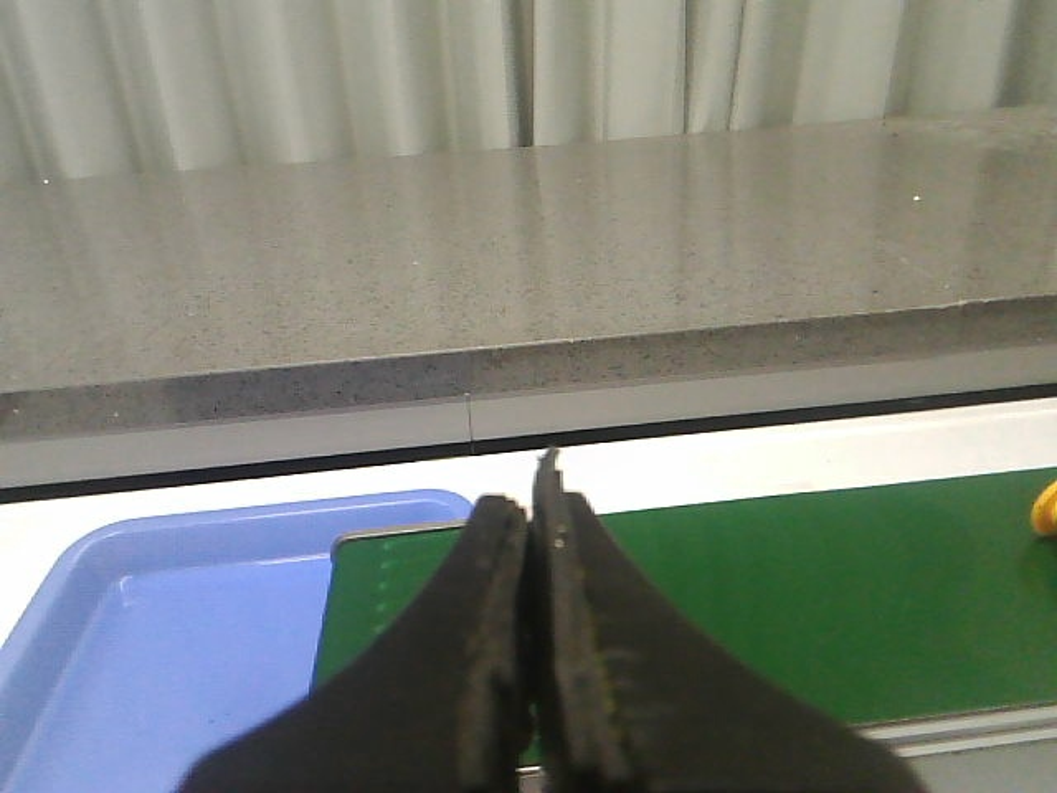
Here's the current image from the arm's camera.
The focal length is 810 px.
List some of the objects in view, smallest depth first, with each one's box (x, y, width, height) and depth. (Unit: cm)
- green mat: [315, 469, 742, 255]; 38.5 cm
- blue plastic tray: [0, 491, 471, 302]; 47.6 cm

